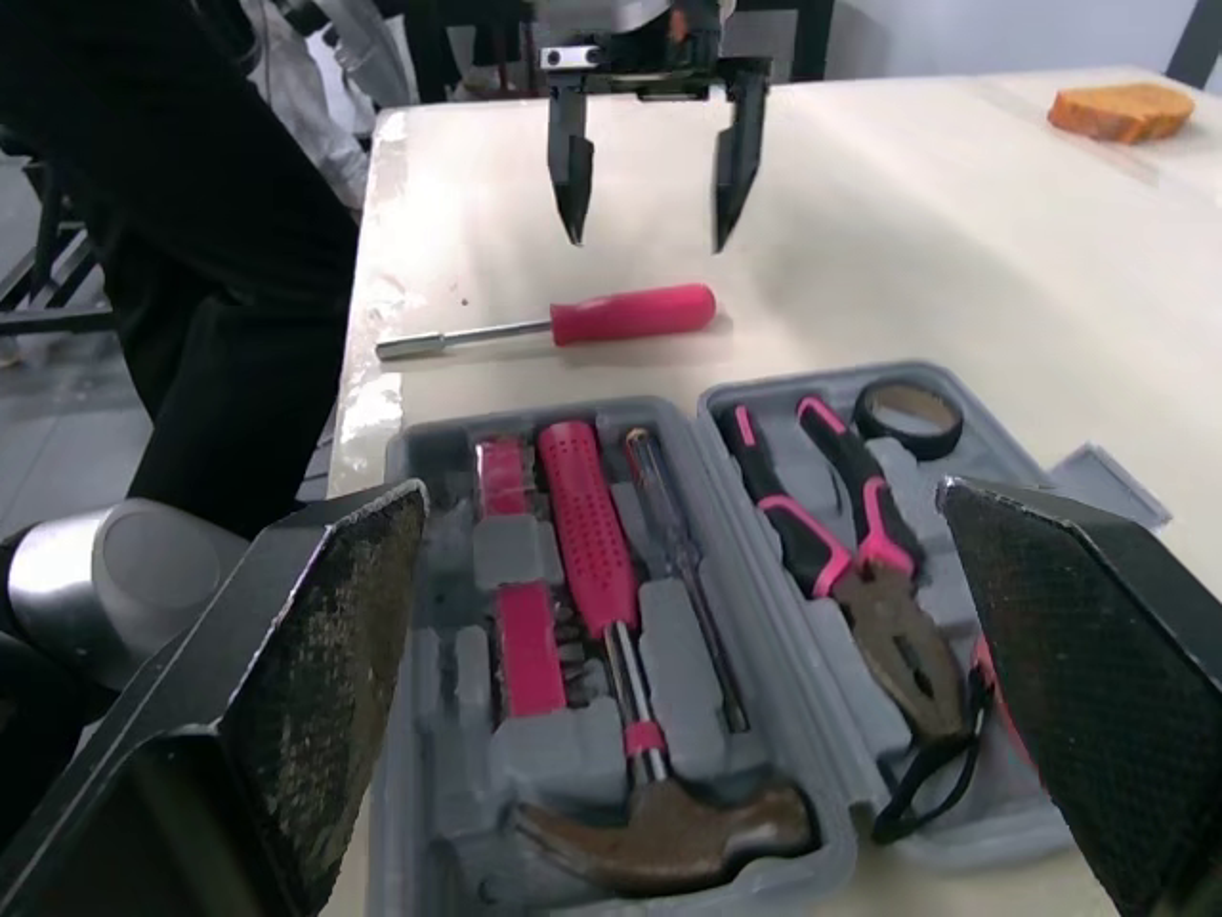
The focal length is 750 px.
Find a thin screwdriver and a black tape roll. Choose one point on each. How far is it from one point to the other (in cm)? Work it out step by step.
Thin screwdriver: pixel (673, 310), depth ≈ 37.9 cm
Black tape roll: pixel (902, 396), depth ≈ 31.4 cm
Difference in the image plane ≈ 10.4 cm
Depth difference = 37.9 − 31.4 = 6.5 cm
Total distance = √(difference in the image plane² + depth difference²) = √(10.4² + 6.5²) = 12.3 cm
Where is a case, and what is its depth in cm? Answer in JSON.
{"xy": [455, 765], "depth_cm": 21.1}
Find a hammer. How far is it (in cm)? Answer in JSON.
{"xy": [680, 841], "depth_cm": 18.8}
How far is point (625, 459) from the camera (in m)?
0.30
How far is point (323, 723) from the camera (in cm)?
6.7
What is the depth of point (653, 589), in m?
0.25
